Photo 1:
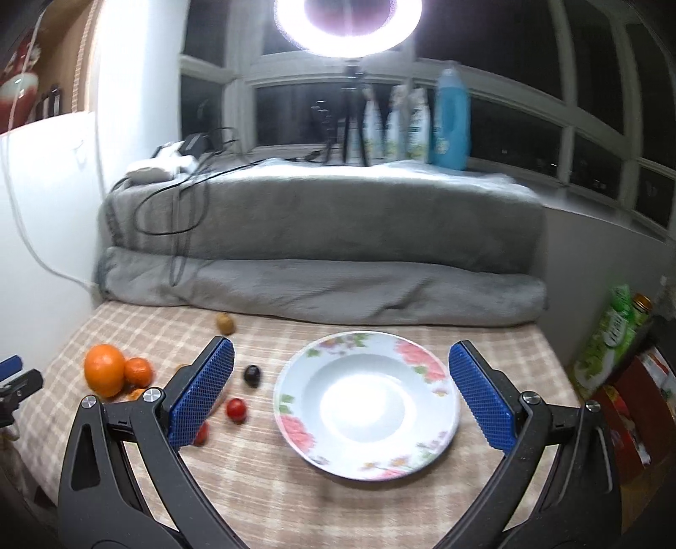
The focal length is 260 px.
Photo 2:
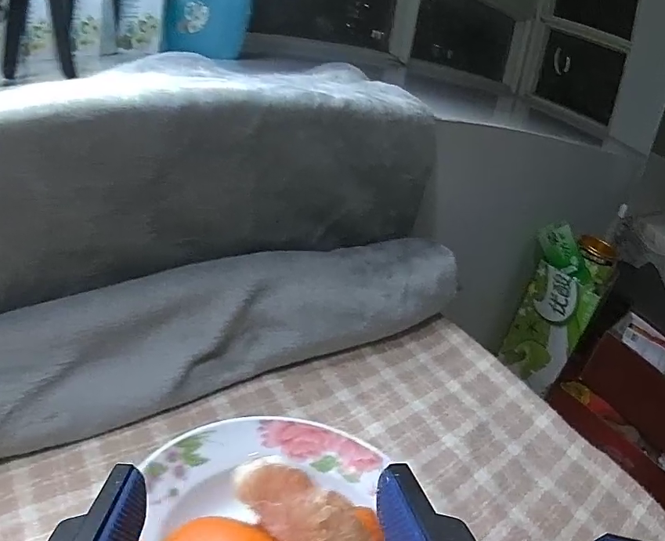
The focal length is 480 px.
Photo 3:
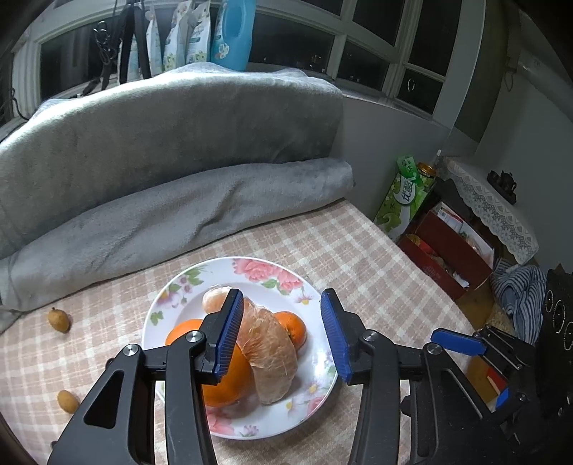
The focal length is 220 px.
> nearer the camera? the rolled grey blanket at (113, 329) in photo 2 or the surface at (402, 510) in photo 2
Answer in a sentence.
Depth-wise, of the rolled grey blanket at (113, 329) in photo 2 and the surface at (402, 510) in photo 2, the nearer is the surface at (402, 510) in photo 2.
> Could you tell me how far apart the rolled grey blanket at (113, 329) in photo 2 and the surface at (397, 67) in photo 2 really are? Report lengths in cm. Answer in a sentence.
The segment joining the rolled grey blanket at (113, 329) in photo 2 and the surface at (397, 67) in photo 2 has a length of 133.2 centimetres.
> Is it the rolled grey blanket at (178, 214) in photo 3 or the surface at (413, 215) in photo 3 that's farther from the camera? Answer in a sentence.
Of the rolled grey blanket at (178, 214) in photo 3 and the surface at (413, 215) in photo 3, the more distant from the viewpoint is the surface at (413, 215) in photo 3.
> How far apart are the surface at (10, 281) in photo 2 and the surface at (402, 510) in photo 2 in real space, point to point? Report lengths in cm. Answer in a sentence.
The direct distance between the surface at (10, 281) in photo 2 and the surface at (402, 510) in photo 2 works out to 26.5 centimetres.
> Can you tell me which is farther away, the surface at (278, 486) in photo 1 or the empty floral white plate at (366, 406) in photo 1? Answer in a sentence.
As for the surface at (278, 486) in photo 1 and the empty floral white plate at (366, 406) in photo 1, the farther away is the empty floral white plate at (366, 406) in photo 1.
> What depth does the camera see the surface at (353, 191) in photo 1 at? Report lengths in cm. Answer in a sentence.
The surface at (353, 191) in photo 1 is at a depth of 33.8 centimetres.
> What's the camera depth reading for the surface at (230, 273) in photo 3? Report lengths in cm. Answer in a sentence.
The estimated depth of the surface at (230, 273) in photo 3 from the camera is 22.4 centimetres.
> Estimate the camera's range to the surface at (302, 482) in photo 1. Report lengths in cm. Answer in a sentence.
The depth of the surface at (302, 482) in photo 1 is 16.8 centimetres.
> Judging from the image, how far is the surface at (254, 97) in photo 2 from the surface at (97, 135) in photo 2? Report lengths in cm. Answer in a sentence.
Measured point to point, the surface at (254, 97) in photo 2 and the surface at (97, 135) in photo 2 are 10.9 centimetres apart.
